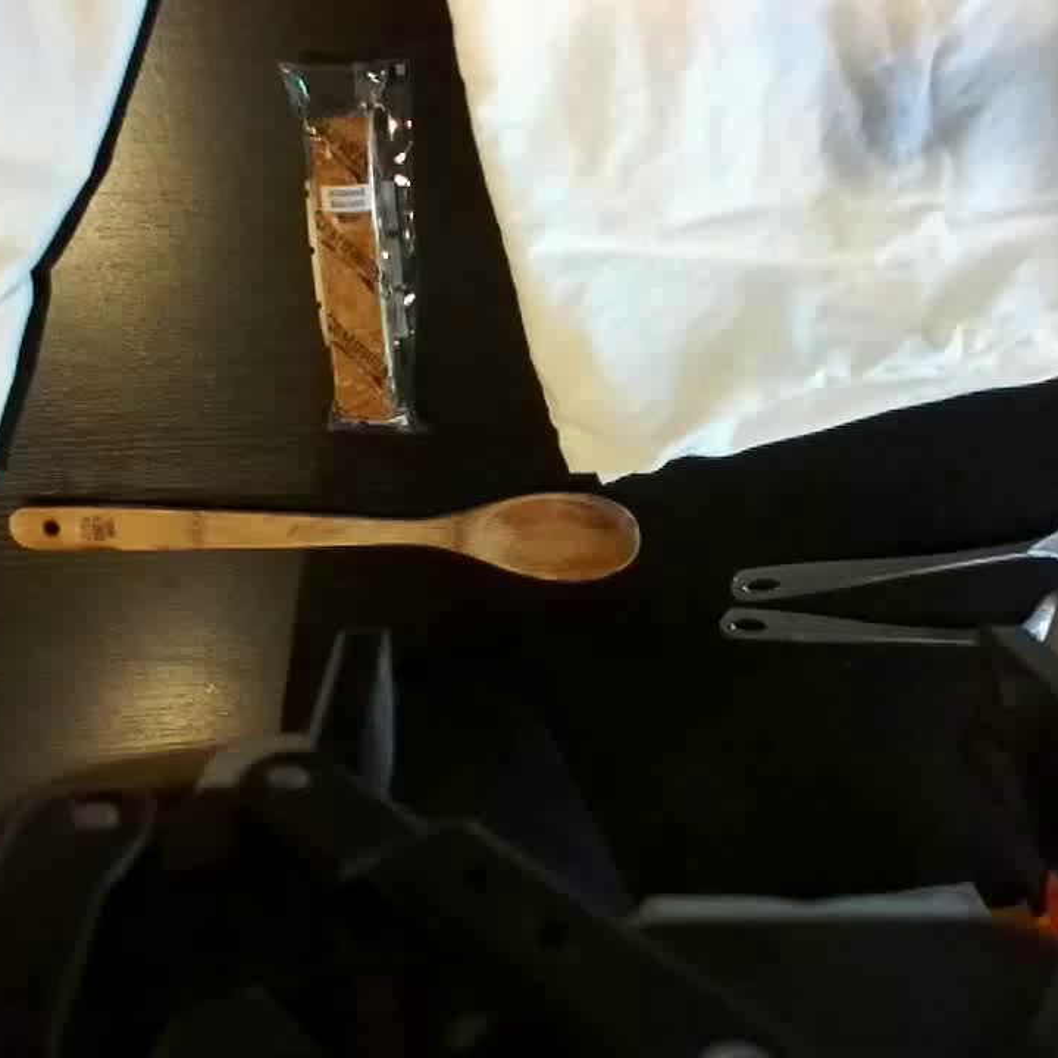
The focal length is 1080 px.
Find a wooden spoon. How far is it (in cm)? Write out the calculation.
Position in the image: (550, 534)
Edge pixels: (13, 537), (638, 537)
Size in pixels = 638 − 13 = 625 px
True size ≈ 30.4 cm
Distance from the camera = focal length × true size / size in pixels = 1080 × 30.4 / 625 = 52.5 cm
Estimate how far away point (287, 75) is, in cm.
43.2
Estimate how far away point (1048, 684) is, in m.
0.137
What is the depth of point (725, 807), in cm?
60.9
